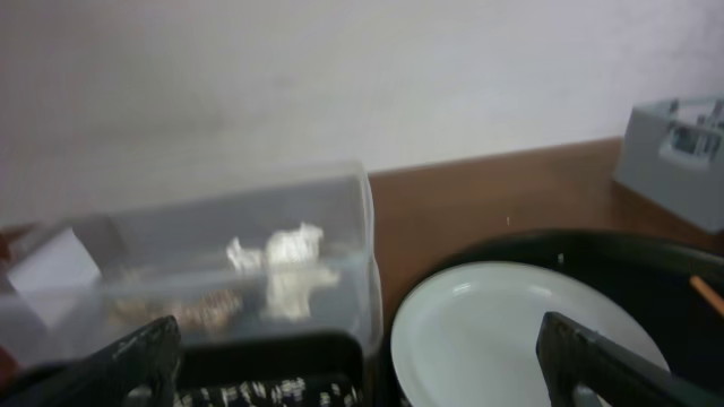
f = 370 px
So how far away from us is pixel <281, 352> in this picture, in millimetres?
Somewhere near 281 mm.

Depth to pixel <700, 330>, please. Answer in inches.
Roughly 11.5 in from the viewpoint.

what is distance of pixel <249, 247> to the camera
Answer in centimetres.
It's about 46.5 cm away.

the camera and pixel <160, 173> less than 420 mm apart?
no

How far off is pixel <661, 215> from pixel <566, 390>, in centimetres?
roughly 48.0 cm

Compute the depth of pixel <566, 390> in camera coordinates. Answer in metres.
Close to 0.084 m.

